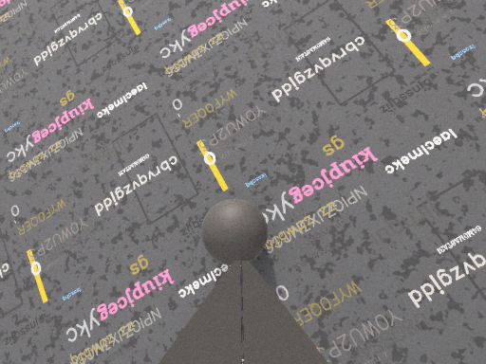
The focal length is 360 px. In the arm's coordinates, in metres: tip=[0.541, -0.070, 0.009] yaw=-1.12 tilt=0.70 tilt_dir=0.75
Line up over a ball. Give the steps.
Ball: at (233, 231)
Going straight down, the gripper lands at: (270, 268)
Error right in the image ≈ -0.013 m
Error up in the image ≈ 0.021 m
Image right, in the arm's axes = (cos(yaw), sin(yaw)) = (cos(-1.12), sin(-1.12)) = (0.436, -0.900)
Image up, in the arm's axes = (-sin(yaw), cos(yaw)) = (0.900, 0.436)
Move = error right · image right + error up · image up = -0.013 · (0.436, -0.900) + 0.021 · (0.900, 0.436) = (0.013, 0.021) m
New position = tip + move = (0.541, -0.070) + (0.013, 0.021) = (0.554, -0.049) m
Distance to move = √(0.013² + 0.021²) = 0.025 m
Lined up before the move (within 0.02 m)? 0.025 ≥ 0.02, so no
